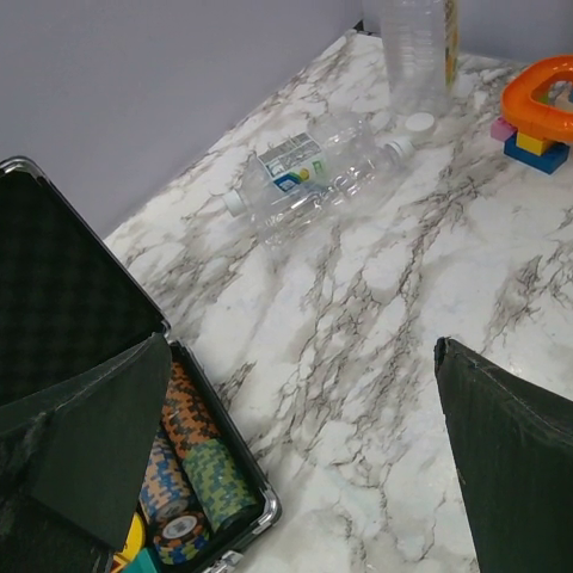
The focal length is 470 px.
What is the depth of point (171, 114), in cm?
65.5
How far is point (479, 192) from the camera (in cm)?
53.5
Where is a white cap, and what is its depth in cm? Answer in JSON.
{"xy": [235, 205], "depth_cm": 56.2}
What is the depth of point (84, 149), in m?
0.587
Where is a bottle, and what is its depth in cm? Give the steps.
Pixel: (420, 35)
Opposite edges: (386, 58), (456, 58)
Size in the image = 456 - 386 = 70 px
Physical size ≈ 8.7 cm
Depth = focal length × physical size / size in the image = 470 × 8.7 / 70 = 58.4 cm
